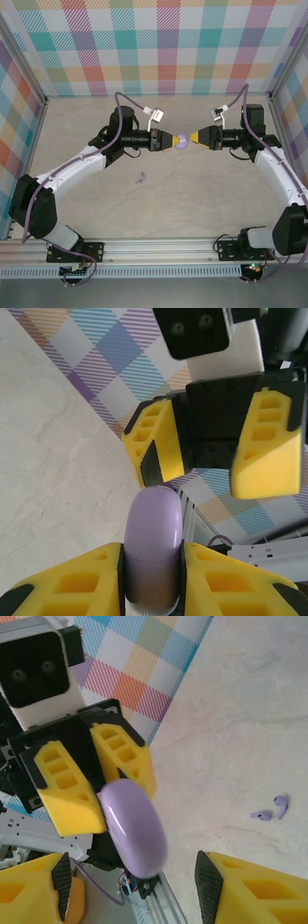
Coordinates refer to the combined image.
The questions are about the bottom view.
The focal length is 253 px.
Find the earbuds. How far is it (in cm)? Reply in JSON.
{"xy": [281, 802], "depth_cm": 34.0}
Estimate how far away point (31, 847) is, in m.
0.52
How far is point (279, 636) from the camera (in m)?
0.45
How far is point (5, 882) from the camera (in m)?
0.07
